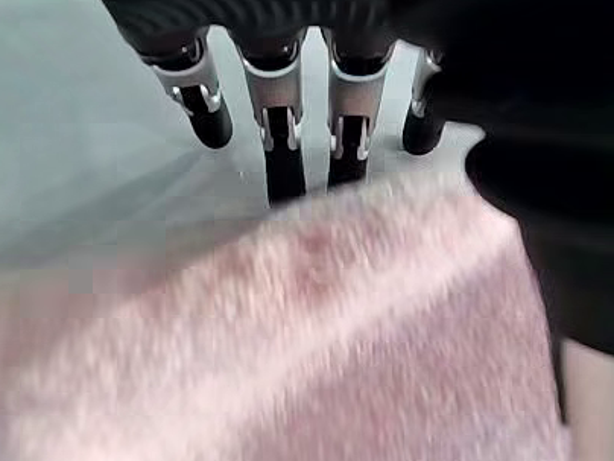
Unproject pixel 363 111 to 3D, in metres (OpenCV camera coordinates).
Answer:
(0.016, -0.033, 0.132)

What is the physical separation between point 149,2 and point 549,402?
0.480 feet

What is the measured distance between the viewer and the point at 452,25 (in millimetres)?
55

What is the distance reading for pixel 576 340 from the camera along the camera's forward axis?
0.066 m

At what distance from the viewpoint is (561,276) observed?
6.3 centimetres

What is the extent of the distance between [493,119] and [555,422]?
0.120 meters

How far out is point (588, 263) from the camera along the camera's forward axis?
59 mm

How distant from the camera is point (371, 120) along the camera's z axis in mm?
134

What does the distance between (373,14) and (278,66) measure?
5.2cm

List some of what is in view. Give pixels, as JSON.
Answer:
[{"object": "cloth", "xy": [204, 410]}]

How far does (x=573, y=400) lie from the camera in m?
0.071

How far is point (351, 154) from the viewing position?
13.9cm

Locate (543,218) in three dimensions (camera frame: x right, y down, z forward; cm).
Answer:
(3.0, -0.2, 6.0)

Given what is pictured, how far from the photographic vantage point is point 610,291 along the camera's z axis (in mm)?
59
